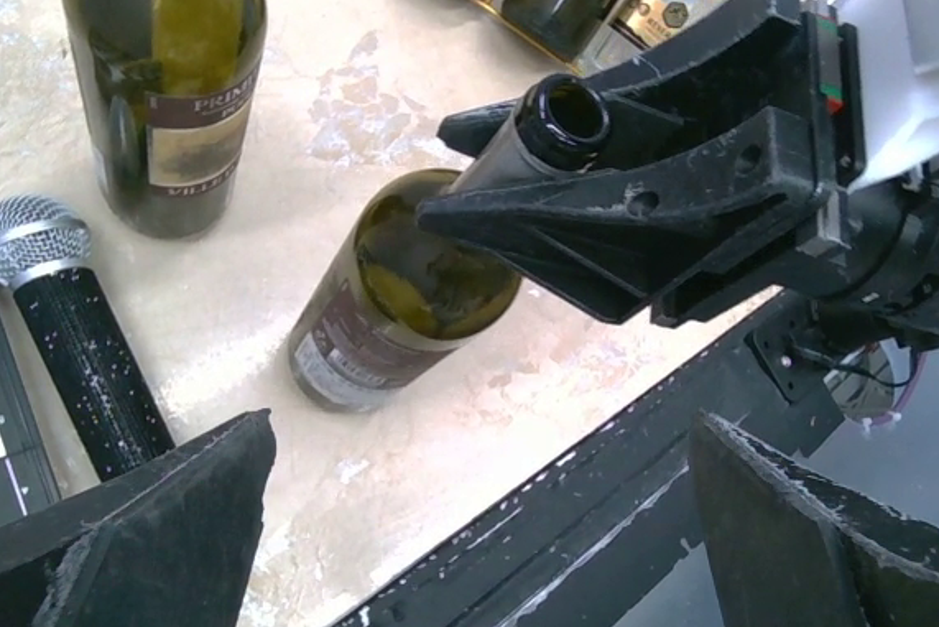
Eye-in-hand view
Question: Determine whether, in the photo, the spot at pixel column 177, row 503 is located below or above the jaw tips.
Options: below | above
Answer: below

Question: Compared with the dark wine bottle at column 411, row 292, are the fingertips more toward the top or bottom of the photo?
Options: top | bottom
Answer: bottom

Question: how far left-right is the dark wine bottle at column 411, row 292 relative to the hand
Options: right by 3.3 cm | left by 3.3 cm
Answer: left by 3.3 cm

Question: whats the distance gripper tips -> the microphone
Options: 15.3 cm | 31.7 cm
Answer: 31.7 cm

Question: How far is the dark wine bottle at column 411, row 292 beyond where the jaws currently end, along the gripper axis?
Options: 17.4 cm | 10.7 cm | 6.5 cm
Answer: 10.7 cm

